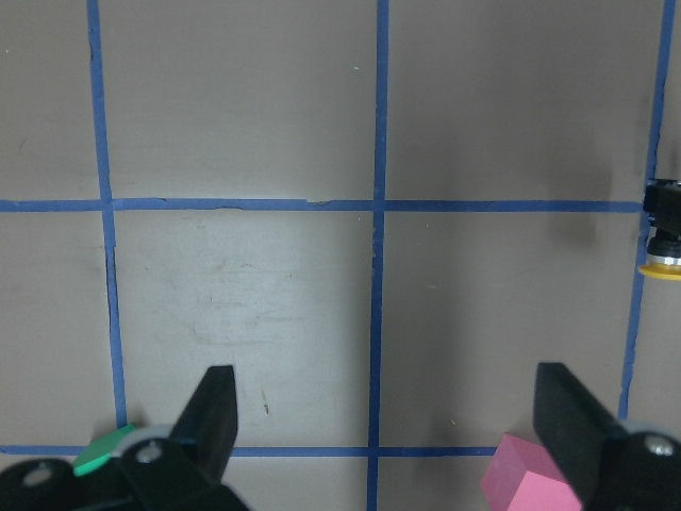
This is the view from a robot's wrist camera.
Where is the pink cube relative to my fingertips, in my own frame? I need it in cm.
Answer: right: 13.2 / down: 20.4 / forward: 22.9
